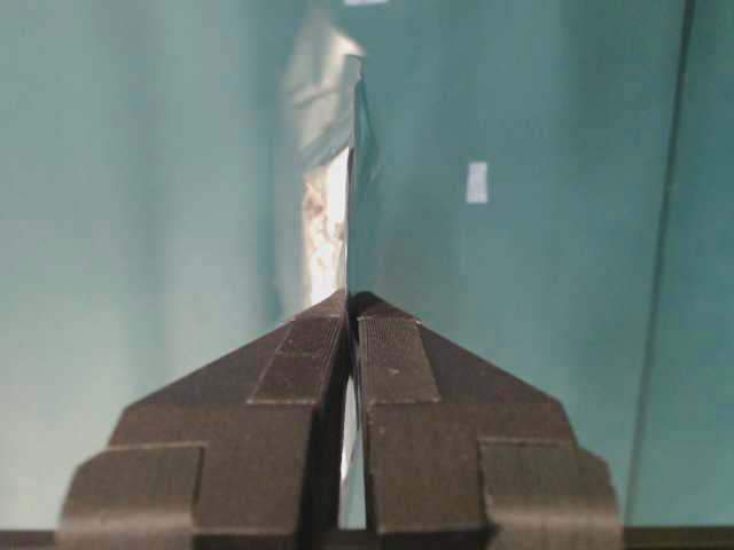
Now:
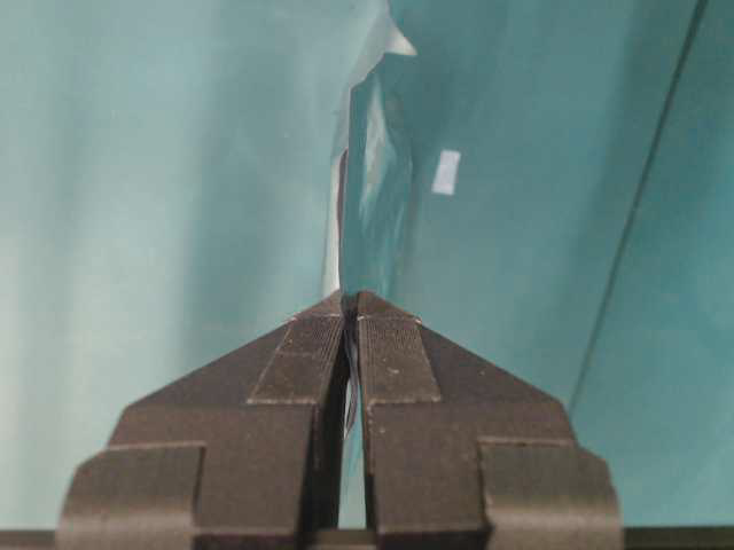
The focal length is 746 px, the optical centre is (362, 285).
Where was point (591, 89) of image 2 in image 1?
[602, 86]
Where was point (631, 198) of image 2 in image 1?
[662, 183]
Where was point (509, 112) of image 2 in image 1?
[526, 119]
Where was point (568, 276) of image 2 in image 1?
[612, 266]
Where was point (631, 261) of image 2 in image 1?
[674, 244]
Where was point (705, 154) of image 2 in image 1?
[731, 129]
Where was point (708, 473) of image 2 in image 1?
out of view
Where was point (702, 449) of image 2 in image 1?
out of view
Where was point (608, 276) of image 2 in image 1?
[653, 261]
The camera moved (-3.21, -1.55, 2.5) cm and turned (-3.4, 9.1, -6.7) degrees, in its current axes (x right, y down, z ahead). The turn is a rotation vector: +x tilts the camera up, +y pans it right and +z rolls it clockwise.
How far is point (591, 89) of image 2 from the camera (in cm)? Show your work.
Match in image 1: (602, 86)
Lens distortion: small
Without the rotation = (602, 86) rotated by (3.4, -9.1, 6.7) degrees = (503, 69)
Disparity in x = 503 - 591 = -88 px
Pixels from centre = 503 - 362 = 141 px
Depth = (focal length * move right - pixels from centre * move ahead) / disparity = (746 * (-3.21) - 141 * 2.5) / (-88) = (-2394.66 - 352.5) / (-88) = -2747.16 / (-88) = 31.2 cm
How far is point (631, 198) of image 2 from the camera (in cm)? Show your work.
Match in image 1: (662, 183)
Lens distortion: small
Without the rotation = (662, 183) rotated by (3.4, -9.1, 6.7) degrees = (545, 171)
Disparity in x = 545 - 631 = -86 px
Pixels from centre = 545 - 362 = 183 px
Depth = (focal length * move right - pixels from centre * move ahead) / disparity = (746 * (-3.21) - 183 * 2.5) / (-86) = (-2394.66 - 457.5) / (-86) = -2852.16 / (-86) = 33.2 cm
